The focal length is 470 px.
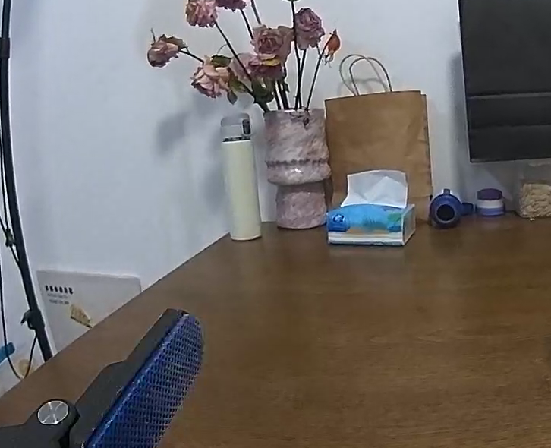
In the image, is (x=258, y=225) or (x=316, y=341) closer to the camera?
(x=316, y=341)

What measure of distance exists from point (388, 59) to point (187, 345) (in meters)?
0.903

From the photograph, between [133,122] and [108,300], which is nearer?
[133,122]

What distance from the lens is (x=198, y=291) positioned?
62.5cm

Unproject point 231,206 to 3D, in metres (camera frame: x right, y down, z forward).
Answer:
(-0.084, -0.032, 0.878)

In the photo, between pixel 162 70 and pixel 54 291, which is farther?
pixel 54 291

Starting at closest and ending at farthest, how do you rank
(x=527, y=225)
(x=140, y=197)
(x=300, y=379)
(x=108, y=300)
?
(x=300, y=379), (x=527, y=225), (x=140, y=197), (x=108, y=300)

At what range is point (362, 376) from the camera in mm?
375

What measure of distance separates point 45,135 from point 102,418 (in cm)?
130.7

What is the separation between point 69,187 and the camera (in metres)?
1.205

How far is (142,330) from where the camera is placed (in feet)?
1.682

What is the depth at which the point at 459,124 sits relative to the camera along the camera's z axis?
0.888m

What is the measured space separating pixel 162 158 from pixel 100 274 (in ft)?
1.281

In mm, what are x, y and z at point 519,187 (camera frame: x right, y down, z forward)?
(467, -65, 816)

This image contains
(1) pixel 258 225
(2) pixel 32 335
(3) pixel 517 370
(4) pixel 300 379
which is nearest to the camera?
(3) pixel 517 370

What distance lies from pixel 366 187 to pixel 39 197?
0.962 m

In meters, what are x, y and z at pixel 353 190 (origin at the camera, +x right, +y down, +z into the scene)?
(0.139, -0.061, 0.831)

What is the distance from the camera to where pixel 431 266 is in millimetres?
620

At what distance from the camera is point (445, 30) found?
85.0 centimetres

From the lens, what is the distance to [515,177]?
87.4 centimetres

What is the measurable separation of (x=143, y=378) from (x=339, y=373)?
1.047ft

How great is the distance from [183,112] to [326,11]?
396 mm

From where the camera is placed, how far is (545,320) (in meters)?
0.404
